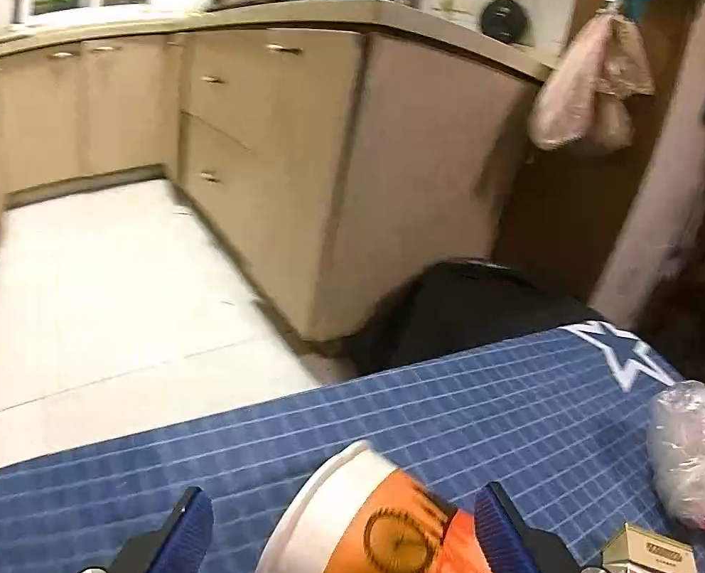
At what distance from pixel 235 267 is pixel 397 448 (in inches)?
47.89

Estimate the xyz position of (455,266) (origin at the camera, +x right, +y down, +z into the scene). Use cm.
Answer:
(21.3, -4.6, 89.7)

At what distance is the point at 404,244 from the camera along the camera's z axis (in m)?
0.940

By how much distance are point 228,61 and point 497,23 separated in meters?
0.732

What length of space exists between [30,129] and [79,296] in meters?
1.041

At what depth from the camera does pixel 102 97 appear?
160.0 cm

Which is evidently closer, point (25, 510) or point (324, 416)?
point (25, 510)

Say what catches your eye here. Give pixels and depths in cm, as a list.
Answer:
- carton (652, 559): 14.6 cm
- bag (691, 450): 18.8 cm

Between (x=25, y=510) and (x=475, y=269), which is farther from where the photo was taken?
(x=475, y=269)

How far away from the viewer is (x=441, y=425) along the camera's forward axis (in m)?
0.235

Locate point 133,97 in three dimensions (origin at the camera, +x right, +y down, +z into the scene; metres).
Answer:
(-0.967, -0.911, 1.683)

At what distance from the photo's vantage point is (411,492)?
0.135m

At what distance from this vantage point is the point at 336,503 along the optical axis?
4.88 inches

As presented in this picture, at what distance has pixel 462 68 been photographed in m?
0.752

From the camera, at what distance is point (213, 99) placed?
124.0 centimetres

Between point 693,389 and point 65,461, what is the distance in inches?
14.00

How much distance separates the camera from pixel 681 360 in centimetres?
148.2

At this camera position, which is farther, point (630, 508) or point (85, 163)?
point (85, 163)
